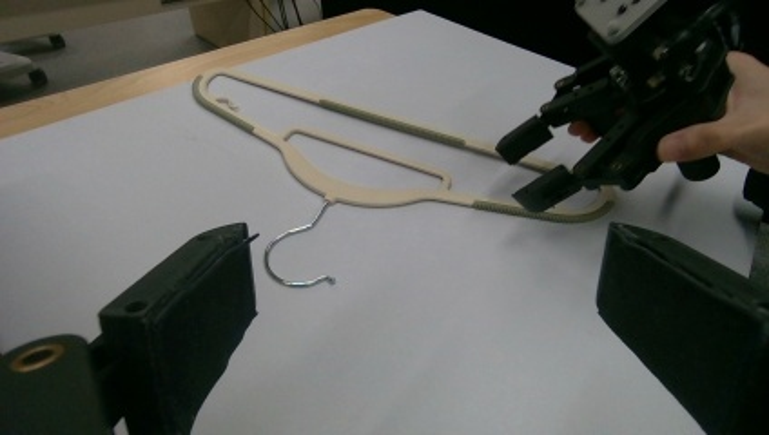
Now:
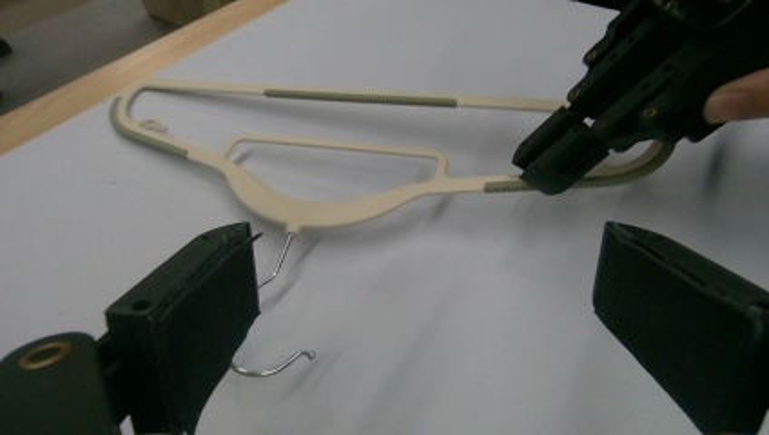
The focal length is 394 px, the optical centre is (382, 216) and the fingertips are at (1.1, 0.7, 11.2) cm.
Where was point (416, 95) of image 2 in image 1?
[436, 126]
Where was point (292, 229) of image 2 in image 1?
[329, 198]
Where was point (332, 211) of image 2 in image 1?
[360, 193]
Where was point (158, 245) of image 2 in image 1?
[224, 189]
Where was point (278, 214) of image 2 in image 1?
[319, 186]
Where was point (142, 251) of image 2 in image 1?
[211, 190]
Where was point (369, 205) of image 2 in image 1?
[387, 196]
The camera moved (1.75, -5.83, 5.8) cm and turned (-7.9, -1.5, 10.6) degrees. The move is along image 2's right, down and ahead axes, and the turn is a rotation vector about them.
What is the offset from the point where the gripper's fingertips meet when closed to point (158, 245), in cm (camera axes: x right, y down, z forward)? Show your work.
Match in image 1: (224, 189)
Lens distortion: small
With the camera's turn undone = (224, 189) rotated by (7.9, 1.5, -10.6) degrees = (226, 163)
Disparity in y = 163 - 245 = -82 px
Pixels from centre = 163 - 216 = -53 px
Depth = (focal length × move down - pixels from centre × move ahead) / disparity = (394 × (-5.83) - (-53) × 5.8) / (-82) = (-2297.02 - (-307.4)) / (-82) = -1989.62 / (-82) = 24.3 cm
Right of the camera ≈ -14.0 cm
Down from the camera ≈ 1.8 cm
From the fingertips = (right, down, depth) - fingertips = (-14.0, 1.8, 24.3) - (1.1, 0.7, 11.2) = (-15.1, 1.1, 13.1) cm
Would closing now pinch that exact spot? no
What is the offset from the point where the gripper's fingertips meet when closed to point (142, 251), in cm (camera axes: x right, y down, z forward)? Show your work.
Match in image 1: (211, 190)
Lens distortion: small
With the camera's turn undone = (211, 190) rotated by (7.9, 1.5, -10.6) degrees = (214, 167)
Disparity in y = 167 - 251 = -84 px
Pixels from centre = 167 - 216 = -49 px
Depth = (focal length × move down - pixels from centre × move ahead) / disparity = (394 × (-5.83) - (-49) × 5.8) / (-84) = (-2297.02 - (-284.2)) / (-84) = -2012.82 / (-84) = 24.0 cm
Right of the camera ≈ -14.8 cm
Down from the camera ≈ 2.1 cm
From the fingertips = (right, down, depth) - fingertips = (-14.8, 2.1, 24.0) - (1.1, 0.7, 11.2) = (-15.9, 1.4, 12.8) cm
Would closing now pinch that exact spot? no
